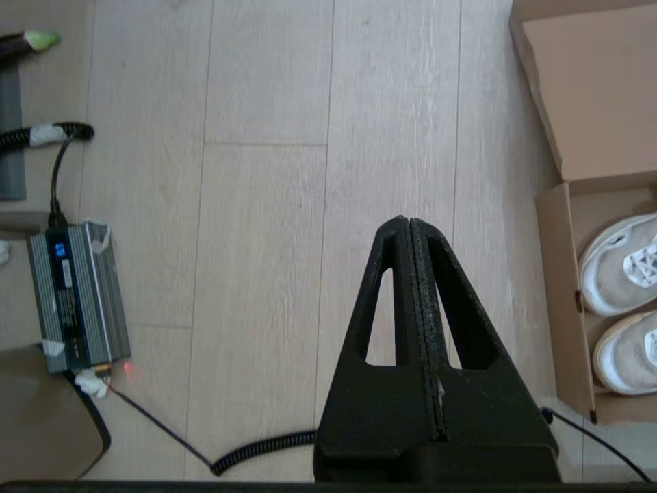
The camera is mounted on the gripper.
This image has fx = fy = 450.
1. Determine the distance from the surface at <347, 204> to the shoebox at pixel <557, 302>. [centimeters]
35 cm
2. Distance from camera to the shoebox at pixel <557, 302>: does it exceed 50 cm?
yes
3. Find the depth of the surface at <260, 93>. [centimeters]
74 cm
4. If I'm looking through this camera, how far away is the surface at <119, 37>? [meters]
0.78 m
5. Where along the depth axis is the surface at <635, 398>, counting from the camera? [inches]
23 in
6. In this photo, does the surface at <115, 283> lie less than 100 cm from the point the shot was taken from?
yes
